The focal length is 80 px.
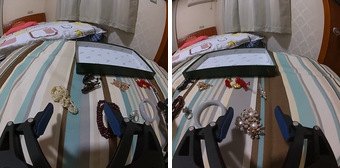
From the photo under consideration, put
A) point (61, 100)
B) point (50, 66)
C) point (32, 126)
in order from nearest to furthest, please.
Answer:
1. point (32, 126)
2. point (61, 100)
3. point (50, 66)

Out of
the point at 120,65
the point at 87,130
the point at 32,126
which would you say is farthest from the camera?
the point at 120,65

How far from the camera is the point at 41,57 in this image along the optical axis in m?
0.254

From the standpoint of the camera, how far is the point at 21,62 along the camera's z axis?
0.230 metres

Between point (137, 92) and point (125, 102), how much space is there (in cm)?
6.4

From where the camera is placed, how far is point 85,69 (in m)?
0.200

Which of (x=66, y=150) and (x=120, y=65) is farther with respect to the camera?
(x=120, y=65)

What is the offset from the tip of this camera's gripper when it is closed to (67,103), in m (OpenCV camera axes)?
(-0.022, 0.002, 0.010)

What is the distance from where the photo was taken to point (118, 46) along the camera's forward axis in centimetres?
35.9

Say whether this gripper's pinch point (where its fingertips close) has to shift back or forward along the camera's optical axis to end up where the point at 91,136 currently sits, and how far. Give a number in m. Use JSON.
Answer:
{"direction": "back", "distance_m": 0.021}

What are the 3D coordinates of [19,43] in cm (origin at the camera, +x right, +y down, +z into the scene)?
(-42.8, -27.0, 34.9)

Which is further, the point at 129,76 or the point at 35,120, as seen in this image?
the point at 129,76

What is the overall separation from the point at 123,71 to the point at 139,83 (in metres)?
0.069

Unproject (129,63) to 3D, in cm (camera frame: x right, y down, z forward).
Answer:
(20.1, -8.6, 29.9)

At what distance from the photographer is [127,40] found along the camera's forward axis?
2.509ft

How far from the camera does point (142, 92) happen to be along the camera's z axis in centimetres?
19.4

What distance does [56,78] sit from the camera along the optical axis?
0.189 meters

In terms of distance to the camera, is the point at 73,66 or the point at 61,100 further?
the point at 73,66

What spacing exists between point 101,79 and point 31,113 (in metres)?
0.180

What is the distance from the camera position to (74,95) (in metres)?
0.163

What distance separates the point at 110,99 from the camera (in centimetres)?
16.6

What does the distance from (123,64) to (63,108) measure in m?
0.271

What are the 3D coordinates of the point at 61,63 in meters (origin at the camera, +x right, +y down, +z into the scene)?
(-0.069, -0.063, 0.237)

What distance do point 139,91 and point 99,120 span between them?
156 mm

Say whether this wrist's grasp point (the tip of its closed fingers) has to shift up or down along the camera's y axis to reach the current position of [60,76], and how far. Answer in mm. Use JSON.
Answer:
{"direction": "up", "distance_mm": 52}

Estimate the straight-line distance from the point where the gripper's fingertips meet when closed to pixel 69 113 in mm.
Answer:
26

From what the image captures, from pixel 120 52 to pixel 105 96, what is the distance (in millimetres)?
323
